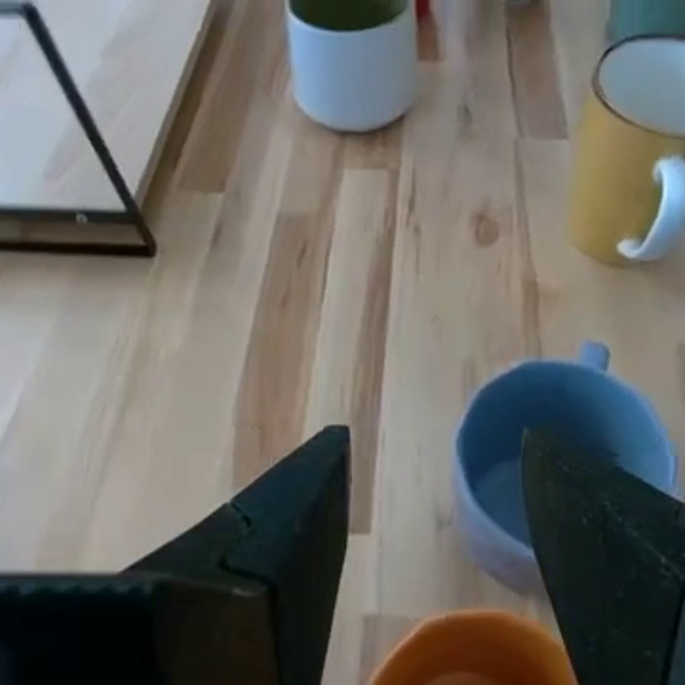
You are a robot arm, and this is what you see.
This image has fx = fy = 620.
(1) Along the gripper's pointing direction, how far is the fingertip plane from the yellow mug seen at <678, 94> in inches? Number only.
Solution: 12.3
(2) Homework: in the wrist camera image, how far above or below the gripper axis is the yellow mug seen at <678, 94> in inches?
Solution: 2.9 up
(3) Figure out whether the yellow mug seen at <678, 94> lies left or right of the hand.
Solution: right
(4) how far sideways is the blue-grey mug seen at <564, 398> from the tool tip
(Unit: inches)
Solution: 2.8 to the right
(5) What forward distance along the gripper's axis separates the fingertips from the blue-grey mug seen at <564, 398> in inches? Number only.
Solution: 6.4
